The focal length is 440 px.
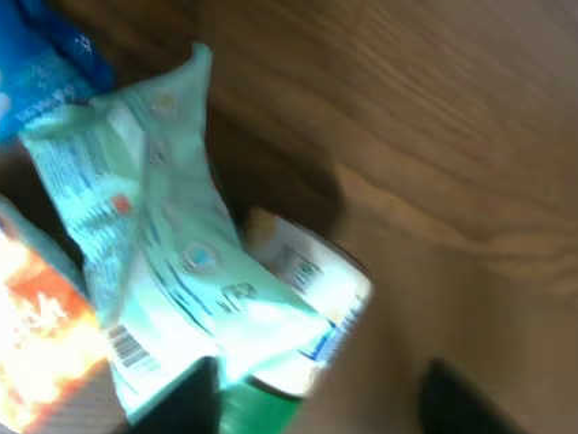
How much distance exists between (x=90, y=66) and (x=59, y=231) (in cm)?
6.5

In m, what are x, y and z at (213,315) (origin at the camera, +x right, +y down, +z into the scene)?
(-0.023, 0.031, 0.140)

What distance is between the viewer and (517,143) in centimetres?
31.0

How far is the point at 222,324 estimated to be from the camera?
14.0 cm

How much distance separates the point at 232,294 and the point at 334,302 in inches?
1.94

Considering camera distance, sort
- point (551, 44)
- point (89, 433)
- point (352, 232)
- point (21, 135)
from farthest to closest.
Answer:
point (551, 44), point (352, 232), point (89, 433), point (21, 135)

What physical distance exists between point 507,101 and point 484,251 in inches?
4.19

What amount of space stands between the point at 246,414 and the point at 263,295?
0.06m

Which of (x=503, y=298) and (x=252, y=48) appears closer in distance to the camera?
(x=252, y=48)

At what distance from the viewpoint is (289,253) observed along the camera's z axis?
0.544 ft

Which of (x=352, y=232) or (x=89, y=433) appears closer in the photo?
(x=89, y=433)

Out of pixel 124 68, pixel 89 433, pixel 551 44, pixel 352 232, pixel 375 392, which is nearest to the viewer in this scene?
pixel 124 68

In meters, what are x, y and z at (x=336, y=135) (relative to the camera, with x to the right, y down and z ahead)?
(0.025, -0.043, 0.236)

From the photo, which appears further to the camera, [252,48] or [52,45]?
[252,48]

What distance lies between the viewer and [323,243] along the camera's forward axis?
169mm

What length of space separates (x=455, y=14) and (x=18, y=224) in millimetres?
251

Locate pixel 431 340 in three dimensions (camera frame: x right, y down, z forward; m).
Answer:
(0.100, 0.086, 0.302)

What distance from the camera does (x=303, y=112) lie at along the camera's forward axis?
22.4 centimetres

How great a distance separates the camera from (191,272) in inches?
5.50

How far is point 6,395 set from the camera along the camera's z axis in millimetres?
159

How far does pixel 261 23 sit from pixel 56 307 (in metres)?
0.15

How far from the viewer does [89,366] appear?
165 millimetres

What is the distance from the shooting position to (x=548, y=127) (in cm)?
32.4
